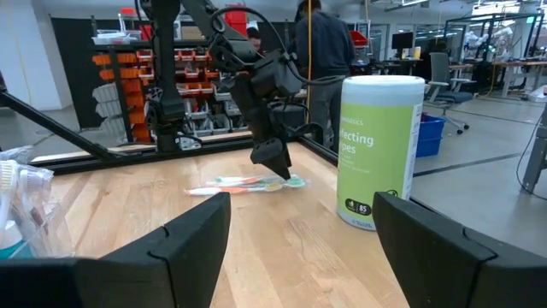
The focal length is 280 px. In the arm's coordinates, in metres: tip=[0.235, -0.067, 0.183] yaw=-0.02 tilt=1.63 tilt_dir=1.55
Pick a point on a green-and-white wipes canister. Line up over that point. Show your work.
Green-and-white wipes canister: at (382, 98)
Where the gripper would land: below the picture
Offset right in the picture ~ 0.121 m
Offset up in the picture ~ 0.243 m
Picture right, in the arm's axes = (cos(yaw), sin(yaw)) = (cos(-0.02), sin(-0.02)) = (1.000, -0.020)
Picture up, in the arm's axes = (-sin(yaw), cos(yaw)) = (0.020, 1.000)
Move = offset right * picture right + offset up * picture up = 0.121 * (1.000, -0.020) + 0.243 * (0.020, 1.000) = (0.126, 0.241) m
Target = tip + move = (0.235, -0.067) + (0.126, 0.241) = (0.361, 0.174) m
Length of the move = sqrt(0.126**2 + 0.241**2) = 0.272 m
Lined up before moving (within 0.02 m)? 0.272 >= 0.02, so no
